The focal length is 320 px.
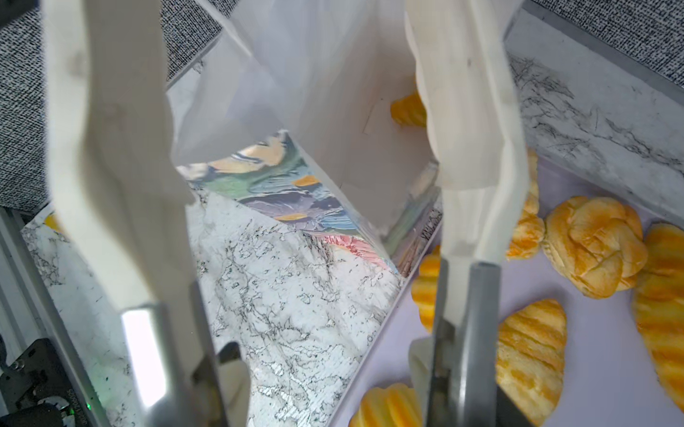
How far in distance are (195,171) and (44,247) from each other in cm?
48.0

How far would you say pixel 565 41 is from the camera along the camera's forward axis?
1.243 ft

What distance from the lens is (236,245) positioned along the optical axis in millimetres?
410

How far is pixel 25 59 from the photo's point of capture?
394mm

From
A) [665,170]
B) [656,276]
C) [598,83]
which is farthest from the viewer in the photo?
[598,83]

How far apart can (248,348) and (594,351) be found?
355 mm

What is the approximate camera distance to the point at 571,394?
314 millimetres

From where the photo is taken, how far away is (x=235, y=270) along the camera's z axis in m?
0.404

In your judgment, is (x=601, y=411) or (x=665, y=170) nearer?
(x=601, y=411)

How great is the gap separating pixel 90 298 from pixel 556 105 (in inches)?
24.84

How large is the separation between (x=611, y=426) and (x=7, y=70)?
75.3 cm

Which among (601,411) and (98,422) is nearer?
(601,411)

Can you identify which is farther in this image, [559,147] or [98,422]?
[98,422]

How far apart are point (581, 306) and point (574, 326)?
0.020 m

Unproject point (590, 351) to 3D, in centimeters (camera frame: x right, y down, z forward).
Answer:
(23.8, 12.1, 31.6)

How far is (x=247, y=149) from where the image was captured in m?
0.129

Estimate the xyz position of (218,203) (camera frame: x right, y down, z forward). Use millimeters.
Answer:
(-164, -15, 427)

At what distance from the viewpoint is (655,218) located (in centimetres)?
32.0

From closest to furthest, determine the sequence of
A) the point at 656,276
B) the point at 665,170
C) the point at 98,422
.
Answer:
the point at 656,276
the point at 665,170
the point at 98,422

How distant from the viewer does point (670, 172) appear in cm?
33.3

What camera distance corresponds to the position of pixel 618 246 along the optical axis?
289 mm

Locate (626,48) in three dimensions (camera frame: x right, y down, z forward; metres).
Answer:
(0.358, -0.195, 0.376)

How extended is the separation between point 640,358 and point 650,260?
85 millimetres
